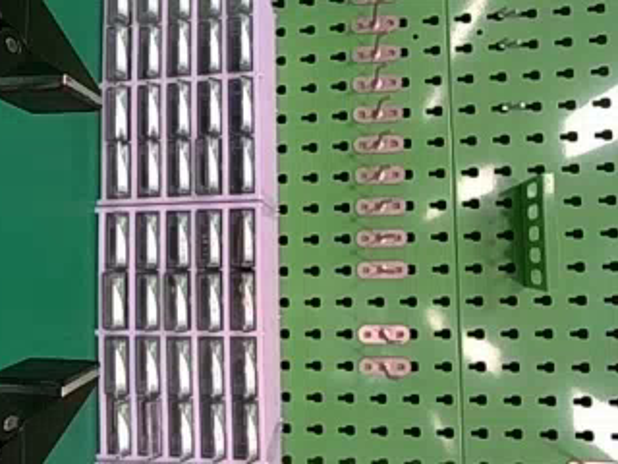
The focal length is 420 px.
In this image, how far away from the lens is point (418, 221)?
65.6cm

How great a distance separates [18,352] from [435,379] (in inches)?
21.43

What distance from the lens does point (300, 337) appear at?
65.4cm

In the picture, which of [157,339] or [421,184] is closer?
[157,339]

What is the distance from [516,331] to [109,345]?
0.58 meters

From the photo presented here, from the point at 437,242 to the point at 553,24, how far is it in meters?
0.39

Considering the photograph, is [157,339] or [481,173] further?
[481,173]

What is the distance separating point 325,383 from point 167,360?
255 millimetres

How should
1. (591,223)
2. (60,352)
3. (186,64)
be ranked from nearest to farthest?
1. (60,352)
2. (186,64)
3. (591,223)

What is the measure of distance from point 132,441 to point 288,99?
21.61 inches

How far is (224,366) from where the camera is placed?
1.649 feet

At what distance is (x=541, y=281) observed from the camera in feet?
1.90

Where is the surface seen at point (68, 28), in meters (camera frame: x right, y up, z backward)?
(-0.293, 0.249, -0.492)

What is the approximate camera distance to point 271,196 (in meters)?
0.61

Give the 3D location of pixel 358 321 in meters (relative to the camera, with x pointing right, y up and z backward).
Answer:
(0.075, -0.139, -0.650)

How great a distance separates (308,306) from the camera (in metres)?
0.66

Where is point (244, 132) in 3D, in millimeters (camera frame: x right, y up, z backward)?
(-82, 126, -527)

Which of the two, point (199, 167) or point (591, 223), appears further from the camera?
point (591, 223)

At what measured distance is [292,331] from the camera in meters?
0.66

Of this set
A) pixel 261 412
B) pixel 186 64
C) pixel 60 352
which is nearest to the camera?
pixel 60 352

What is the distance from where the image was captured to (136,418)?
1.666ft

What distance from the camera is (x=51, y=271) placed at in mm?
441

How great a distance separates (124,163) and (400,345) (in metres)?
0.47
